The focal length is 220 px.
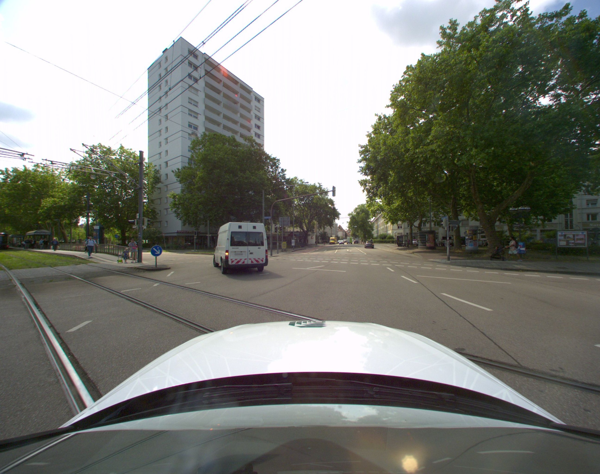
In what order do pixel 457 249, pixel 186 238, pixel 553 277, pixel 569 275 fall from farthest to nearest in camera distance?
pixel 186 238, pixel 457 249, pixel 569 275, pixel 553 277

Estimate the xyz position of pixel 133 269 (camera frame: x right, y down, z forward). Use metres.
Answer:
(-9.25, 1.82, 12.15)

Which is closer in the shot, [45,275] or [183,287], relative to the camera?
[183,287]

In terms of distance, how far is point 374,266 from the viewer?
12332 millimetres

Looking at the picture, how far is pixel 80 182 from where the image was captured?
143ft

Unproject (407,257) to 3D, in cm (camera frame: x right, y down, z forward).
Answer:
(878, 187, 1916)

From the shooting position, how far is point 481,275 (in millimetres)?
9358

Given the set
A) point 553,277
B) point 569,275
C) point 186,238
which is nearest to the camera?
point 553,277

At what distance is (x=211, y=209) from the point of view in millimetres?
36295

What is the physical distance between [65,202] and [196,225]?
24.0 metres

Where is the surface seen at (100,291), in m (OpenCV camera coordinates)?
(-6.47, 1.73, 7.13)

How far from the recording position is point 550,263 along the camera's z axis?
13.0m

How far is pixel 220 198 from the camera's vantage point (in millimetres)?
38787

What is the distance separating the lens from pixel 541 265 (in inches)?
480

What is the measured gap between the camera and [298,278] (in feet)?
28.3

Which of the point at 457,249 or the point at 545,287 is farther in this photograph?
the point at 457,249

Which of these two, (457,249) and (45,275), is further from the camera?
(457,249)

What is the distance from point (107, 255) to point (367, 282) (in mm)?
25103

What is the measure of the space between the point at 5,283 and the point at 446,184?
33027 millimetres

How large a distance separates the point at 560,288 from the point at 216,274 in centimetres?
1201

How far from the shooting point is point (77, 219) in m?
44.8

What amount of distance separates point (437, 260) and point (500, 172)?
66.4 feet

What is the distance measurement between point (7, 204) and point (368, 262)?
7417cm
